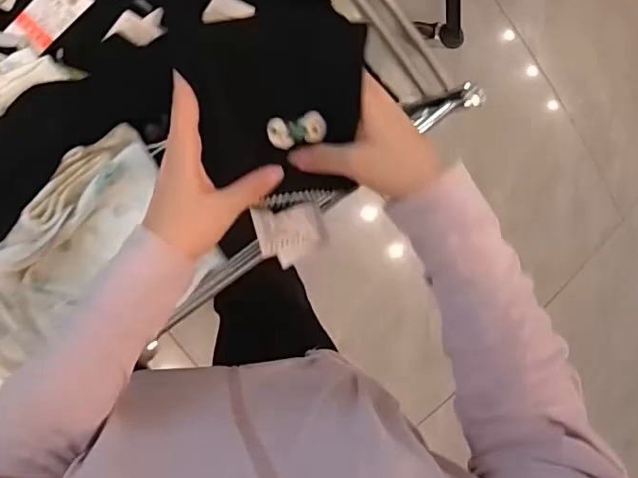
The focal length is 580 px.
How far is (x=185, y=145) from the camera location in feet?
1.239

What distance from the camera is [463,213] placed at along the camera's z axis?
37.6 cm

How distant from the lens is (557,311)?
5.344ft

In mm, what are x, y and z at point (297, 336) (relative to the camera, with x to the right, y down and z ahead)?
(-29, 142, 836)

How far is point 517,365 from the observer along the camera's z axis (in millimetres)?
365

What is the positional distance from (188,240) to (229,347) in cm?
43.8

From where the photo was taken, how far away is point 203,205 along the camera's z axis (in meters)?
0.386

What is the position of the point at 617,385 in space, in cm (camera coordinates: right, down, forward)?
(103.3, 50.0, 175.6)

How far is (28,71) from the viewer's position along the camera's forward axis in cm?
48.9

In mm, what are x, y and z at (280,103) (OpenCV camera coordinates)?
(-37, -137, 577)

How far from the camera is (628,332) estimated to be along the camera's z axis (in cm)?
171.6

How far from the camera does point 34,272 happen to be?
0.512 meters

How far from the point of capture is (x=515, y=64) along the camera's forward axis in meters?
1.526
